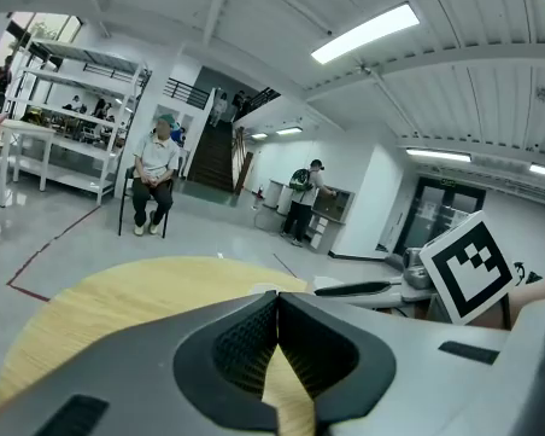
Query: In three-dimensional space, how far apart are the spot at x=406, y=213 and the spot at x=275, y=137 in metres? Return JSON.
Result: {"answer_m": 4.97}
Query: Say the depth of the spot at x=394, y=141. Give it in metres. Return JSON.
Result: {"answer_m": 3.45}
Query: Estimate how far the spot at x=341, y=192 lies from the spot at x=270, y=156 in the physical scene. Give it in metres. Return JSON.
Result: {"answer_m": 3.37}
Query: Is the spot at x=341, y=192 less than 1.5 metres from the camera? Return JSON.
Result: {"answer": false}
